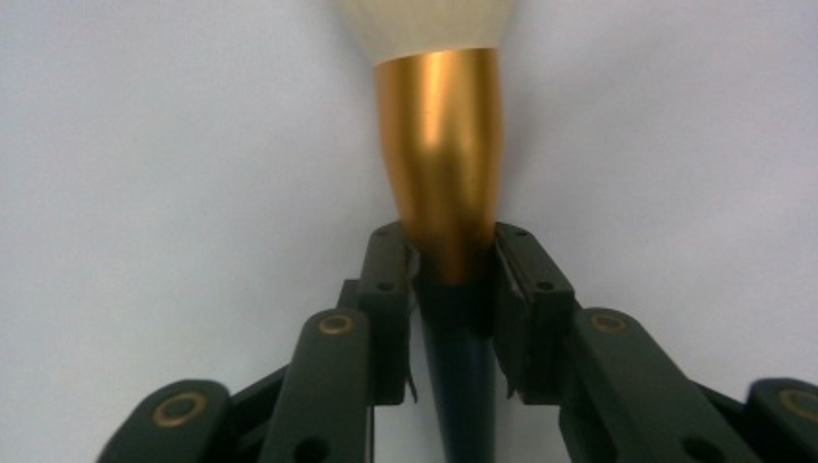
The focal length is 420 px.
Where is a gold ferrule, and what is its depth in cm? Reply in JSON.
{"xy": [438, 87], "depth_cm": 6.5}
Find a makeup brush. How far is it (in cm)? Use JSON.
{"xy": [427, 39], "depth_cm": 6.3}
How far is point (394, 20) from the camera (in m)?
0.063
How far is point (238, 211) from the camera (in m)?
0.102
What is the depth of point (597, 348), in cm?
6.1
